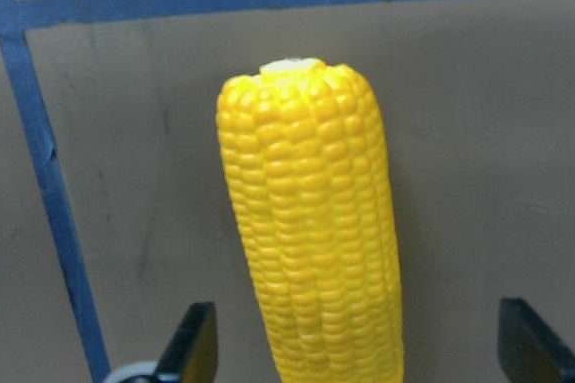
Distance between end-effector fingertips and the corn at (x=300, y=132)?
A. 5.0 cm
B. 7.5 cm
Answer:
B
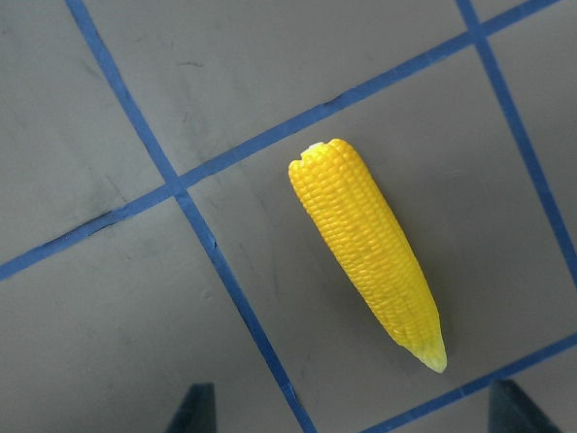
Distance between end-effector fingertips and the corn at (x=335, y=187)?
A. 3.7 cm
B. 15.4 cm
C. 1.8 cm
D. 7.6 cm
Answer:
B
